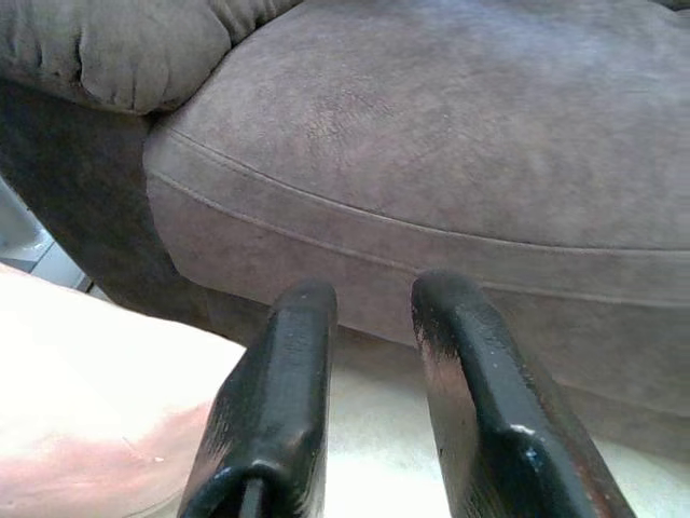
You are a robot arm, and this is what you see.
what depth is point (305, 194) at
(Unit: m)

0.341 metres or so.

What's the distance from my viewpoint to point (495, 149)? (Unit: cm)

The depth is 32.4 centimetres.

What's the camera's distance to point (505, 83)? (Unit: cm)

About 35.4 centimetres.

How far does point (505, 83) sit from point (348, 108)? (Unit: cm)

It's about 13.0 centimetres.

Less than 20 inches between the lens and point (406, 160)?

Yes

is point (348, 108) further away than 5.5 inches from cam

Yes

